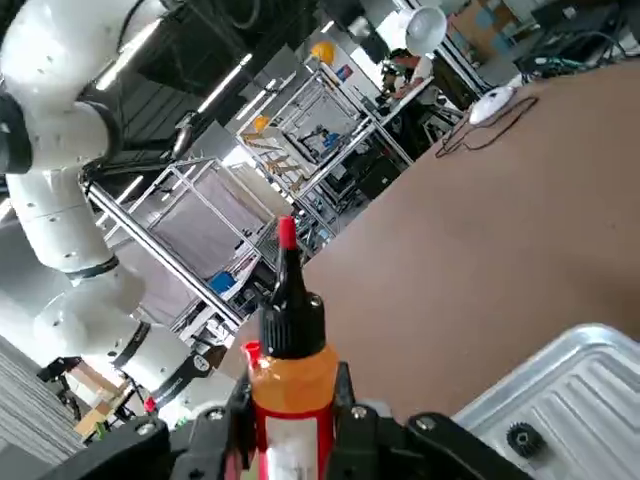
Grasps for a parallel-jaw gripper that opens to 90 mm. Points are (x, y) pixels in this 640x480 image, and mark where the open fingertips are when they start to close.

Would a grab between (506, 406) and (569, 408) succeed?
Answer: No

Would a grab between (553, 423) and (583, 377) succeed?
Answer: No

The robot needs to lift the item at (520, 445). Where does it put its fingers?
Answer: [[506, 464], [549, 422]]

